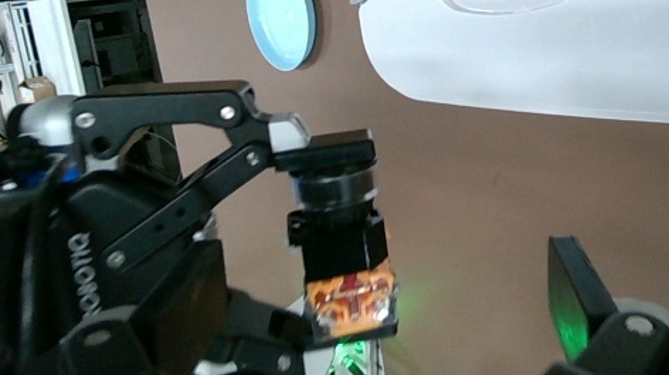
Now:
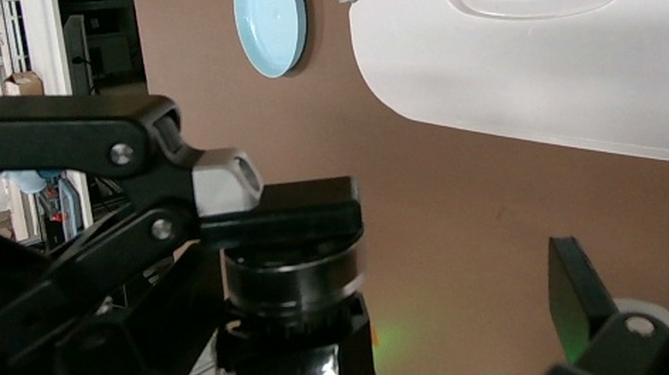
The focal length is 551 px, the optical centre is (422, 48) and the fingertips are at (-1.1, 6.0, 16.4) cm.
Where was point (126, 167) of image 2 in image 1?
[230, 121]
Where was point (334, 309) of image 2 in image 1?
[360, 208]
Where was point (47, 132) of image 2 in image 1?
[185, 100]
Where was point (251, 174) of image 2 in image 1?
[303, 128]
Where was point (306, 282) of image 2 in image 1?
[342, 188]
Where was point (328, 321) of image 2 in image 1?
[356, 216]
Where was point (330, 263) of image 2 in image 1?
[356, 177]
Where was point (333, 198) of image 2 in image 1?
[357, 138]
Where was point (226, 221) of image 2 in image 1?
[290, 154]
